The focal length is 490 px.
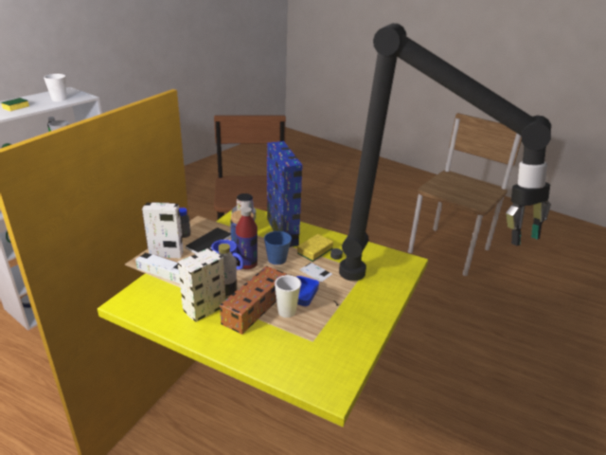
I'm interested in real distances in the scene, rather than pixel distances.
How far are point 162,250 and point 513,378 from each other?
1.800 m

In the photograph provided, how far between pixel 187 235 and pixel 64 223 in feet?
1.191

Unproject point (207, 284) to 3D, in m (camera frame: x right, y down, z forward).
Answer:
(-0.242, 0.146, 1.255)

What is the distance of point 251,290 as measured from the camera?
129.5cm

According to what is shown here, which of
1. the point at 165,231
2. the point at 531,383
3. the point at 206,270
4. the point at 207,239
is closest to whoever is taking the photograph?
the point at 206,270

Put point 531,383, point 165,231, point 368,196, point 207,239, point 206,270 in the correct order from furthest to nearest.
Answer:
point 531,383 > point 207,239 > point 165,231 > point 368,196 > point 206,270

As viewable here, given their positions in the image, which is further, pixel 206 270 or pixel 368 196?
pixel 368 196

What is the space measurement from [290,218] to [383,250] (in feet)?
1.070

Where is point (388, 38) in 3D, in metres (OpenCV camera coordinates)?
(0.191, -0.420, 1.099)

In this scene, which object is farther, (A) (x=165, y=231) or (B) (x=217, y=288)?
(A) (x=165, y=231)

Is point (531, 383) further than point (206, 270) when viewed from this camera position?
Yes

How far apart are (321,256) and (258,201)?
1.328 meters

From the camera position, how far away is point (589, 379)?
2.383 meters

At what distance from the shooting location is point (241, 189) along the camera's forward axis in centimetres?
295.1

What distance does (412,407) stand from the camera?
220.3cm

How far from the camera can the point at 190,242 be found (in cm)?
160.1

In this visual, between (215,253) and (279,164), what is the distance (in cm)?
37.0

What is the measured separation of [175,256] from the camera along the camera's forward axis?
1.518 metres

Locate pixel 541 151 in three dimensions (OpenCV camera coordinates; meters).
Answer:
(0.537, -0.172, 1.115)

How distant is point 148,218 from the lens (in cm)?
145.1

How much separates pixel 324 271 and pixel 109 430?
113.7 cm

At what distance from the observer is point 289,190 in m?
1.487

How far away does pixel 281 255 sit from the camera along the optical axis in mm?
1489
